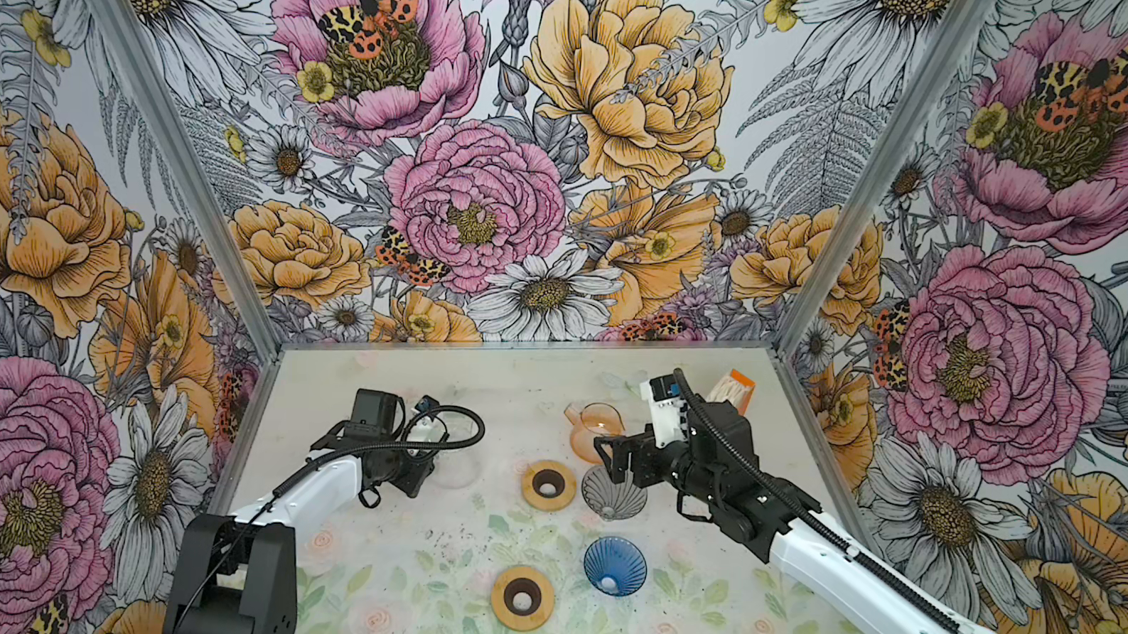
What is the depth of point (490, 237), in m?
1.07
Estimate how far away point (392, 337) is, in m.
1.28
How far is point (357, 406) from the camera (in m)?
0.74
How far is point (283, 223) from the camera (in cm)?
103.8
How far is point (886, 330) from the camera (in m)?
0.95
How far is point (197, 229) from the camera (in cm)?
99.4
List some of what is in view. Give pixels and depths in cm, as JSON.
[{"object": "blue ribbed dripper", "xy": [618, 568], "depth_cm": 87.0}]
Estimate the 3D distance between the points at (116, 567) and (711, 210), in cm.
115.3
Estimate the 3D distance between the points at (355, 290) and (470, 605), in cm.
69.3
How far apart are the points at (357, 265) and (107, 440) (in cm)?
54.4
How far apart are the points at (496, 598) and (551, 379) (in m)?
0.49
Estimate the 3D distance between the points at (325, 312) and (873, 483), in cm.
115.6
